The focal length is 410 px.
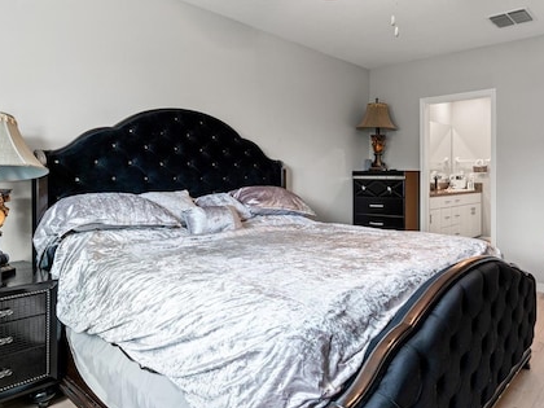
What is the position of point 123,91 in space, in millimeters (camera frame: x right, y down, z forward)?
(-1039, -808, 3100)

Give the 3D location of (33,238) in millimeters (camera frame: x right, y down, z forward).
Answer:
(-1379, 201, 2640)

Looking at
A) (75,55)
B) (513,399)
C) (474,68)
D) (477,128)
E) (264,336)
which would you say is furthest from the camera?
(477,128)

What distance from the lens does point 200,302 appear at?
142cm

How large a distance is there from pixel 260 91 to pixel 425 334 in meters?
3.07

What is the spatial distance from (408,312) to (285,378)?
0.54 meters

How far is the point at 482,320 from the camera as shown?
172 centimetres

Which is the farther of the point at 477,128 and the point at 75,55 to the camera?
the point at 477,128

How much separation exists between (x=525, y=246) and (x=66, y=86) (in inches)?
167

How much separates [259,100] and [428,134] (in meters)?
2.17

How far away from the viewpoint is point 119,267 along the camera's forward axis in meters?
1.93

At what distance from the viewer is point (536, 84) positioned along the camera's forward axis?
3792 mm

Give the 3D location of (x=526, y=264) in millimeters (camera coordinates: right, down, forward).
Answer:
(2606, 626, 3956)

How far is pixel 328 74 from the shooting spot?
15.2 ft

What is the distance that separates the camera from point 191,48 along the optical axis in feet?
11.3

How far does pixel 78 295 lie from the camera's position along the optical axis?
82.7 inches

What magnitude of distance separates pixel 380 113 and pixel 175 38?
251cm

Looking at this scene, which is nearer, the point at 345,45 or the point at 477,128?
the point at 345,45

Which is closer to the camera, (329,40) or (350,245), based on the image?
(350,245)

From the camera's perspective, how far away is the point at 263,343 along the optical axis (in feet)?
3.76

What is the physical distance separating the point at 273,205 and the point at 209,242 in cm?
101

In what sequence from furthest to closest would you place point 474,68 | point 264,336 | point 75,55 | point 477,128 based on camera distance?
point 477,128
point 474,68
point 75,55
point 264,336

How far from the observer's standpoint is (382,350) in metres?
1.22
